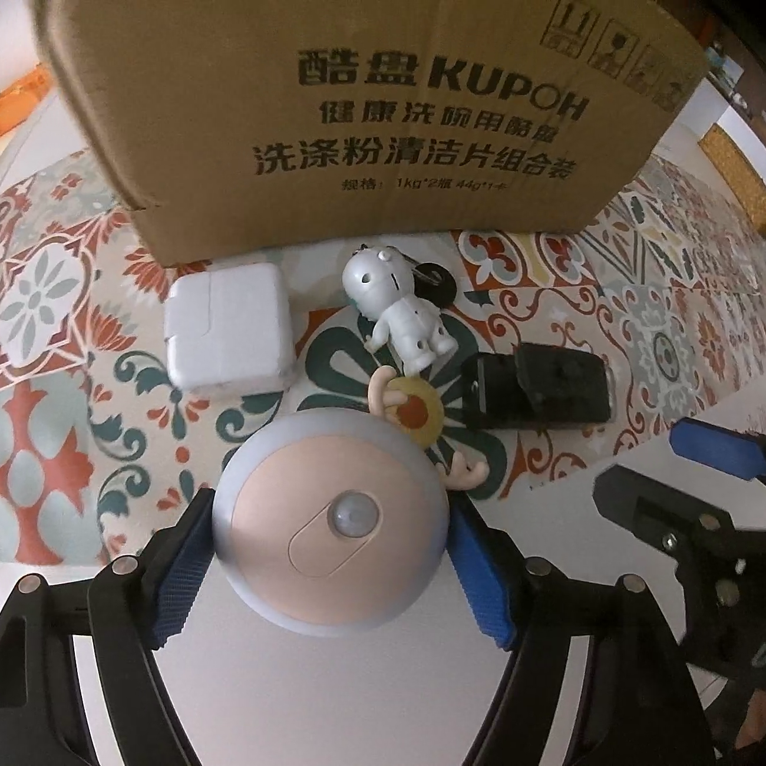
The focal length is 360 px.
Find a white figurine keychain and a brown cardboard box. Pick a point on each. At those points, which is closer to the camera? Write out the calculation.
White figurine keychain: at (375, 277), depth ≈ 12.3 cm
Brown cardboard box: at (241, 126), depth ≈ 8.3 cm
Compare the depths: 8.3 < 12.3
Answer: brown cardboard box
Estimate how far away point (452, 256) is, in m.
0.16
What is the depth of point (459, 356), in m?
0.14
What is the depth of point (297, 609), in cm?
8.5
